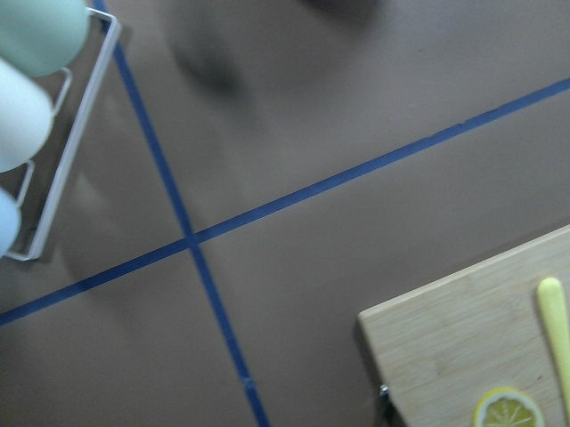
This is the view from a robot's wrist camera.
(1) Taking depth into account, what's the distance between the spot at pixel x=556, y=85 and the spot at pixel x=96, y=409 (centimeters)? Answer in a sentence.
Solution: The estimated distance from the spot at pixel x=96, y=409 to the spot at pixel x=556, y=85 is 51.0 cm.
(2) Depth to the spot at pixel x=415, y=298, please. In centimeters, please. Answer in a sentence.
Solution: The spot at pixel x=415, y=298 lies at roughly 35.7 cm from the camera.
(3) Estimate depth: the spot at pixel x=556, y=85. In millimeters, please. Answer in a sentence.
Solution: Relative to the camera, the spot at pixel x=556, y=85 sits at a depth of 383 mm.
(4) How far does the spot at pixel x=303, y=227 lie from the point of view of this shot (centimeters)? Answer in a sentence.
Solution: The distance from the camera to the spot at pixel x=303, y=227 is 37.5 cm.
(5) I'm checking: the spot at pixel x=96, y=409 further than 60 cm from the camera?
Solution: no
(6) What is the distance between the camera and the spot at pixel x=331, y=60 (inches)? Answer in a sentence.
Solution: The distance from the camera to the spot at pixel x=331, y=60 is 15.0 in.
